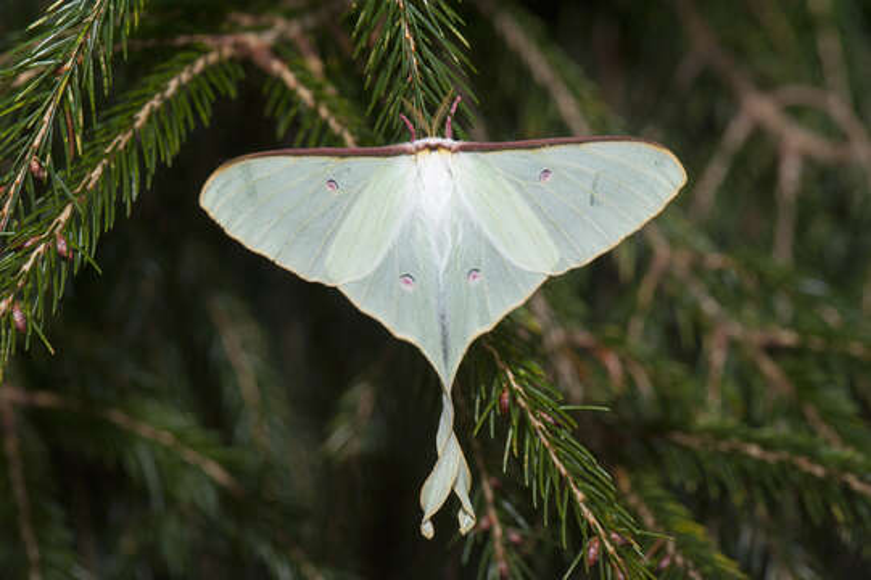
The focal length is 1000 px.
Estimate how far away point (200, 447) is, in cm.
28.8
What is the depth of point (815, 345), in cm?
29.0
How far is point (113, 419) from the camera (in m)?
0.29
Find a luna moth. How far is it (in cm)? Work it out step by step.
Position in the image: (441, 234)
Edges: (229, 234), (673, 195)
Span in the image = √((673 − 229)² + (234 − 195)²) = 446 px
Real span ≈ 9.6 cm
Depth = focal length × real span ÷ span in the image = 1000 × 9.6 ÷ 446 = 21.5 cm
